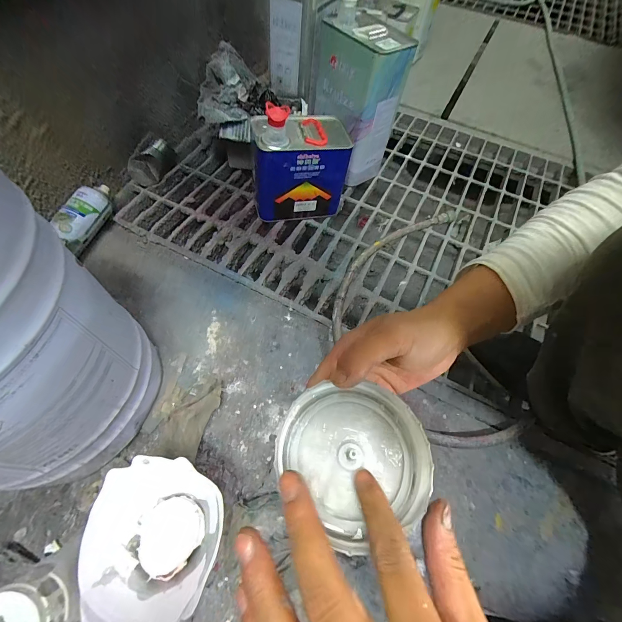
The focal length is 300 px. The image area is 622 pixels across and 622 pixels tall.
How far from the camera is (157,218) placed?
0.652 m

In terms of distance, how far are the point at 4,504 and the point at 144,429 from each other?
0.180 meters

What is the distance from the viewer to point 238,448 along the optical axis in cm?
44.7

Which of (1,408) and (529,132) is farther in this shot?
(529,132)

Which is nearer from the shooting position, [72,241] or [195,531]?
[195,531]

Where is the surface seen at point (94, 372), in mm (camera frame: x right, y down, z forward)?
(-230, 65, 319)

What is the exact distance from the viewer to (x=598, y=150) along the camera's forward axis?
0.844 meters

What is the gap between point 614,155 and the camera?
2.693 ft

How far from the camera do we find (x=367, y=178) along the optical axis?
73.9cm

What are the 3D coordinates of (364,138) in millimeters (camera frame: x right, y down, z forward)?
(110, -360, 627)

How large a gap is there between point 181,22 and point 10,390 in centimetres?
74.1

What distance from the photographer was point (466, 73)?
122.2 cm

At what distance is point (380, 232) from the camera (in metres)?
1.001

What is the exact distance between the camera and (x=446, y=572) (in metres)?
0.159

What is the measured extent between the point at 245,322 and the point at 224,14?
92.5 centimetres

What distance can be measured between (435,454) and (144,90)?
0.905 m

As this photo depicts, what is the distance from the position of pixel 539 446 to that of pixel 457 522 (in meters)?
0.186

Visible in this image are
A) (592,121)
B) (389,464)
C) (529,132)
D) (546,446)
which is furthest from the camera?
(529,132)

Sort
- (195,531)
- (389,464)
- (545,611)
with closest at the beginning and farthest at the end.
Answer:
1. (389,464)
2. (195,531)
3. (545,611)

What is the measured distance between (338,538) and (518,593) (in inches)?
15.45

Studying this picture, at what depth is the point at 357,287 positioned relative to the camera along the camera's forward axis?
572 mm

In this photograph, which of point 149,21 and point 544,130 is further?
point 544,130

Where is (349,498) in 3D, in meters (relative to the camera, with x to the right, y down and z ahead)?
(0.024, 0.119, 0.192)
